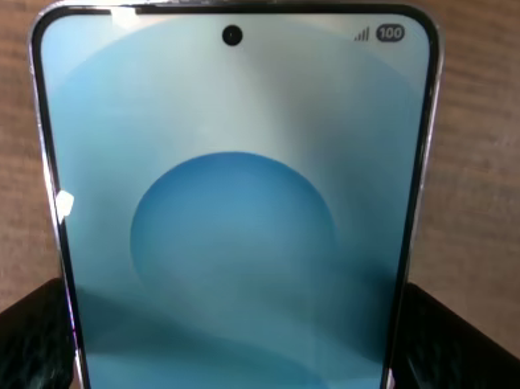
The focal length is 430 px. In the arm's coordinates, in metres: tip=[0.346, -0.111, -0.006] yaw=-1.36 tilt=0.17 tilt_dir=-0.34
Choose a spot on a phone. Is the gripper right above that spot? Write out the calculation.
Phone: pixel (234, 204)
Going straight down, the gripper lands at: (230, 304)
Offset right in the image ≈ 0.000 m
Offset up in the image ≈ 0.028 m
Image right, in the arm's axes = (cos(yaw), sin(yaw)) = (cos(-1.36), sin(-1.36)) = (0.209, -0.978)
Image up, in the arm's axes = (-sin(yaw), cos(yaw)) = (0.978, 0.209)
Move = offset right × image right + offset up × image up = 0.000 × (0.209, -0.978) + 0.028 × (0.978, 0.209) = (0.027, 0.006) m
Target = tip + move = (0.346, -0.111) + (0.027, 0.006) = (0.373, -0.105) m
Distance to move = √(0.027² + 0.006²) = 0.028 m
Lined up (within 0.02 m)? 0.028 ≥ 0.02, so no
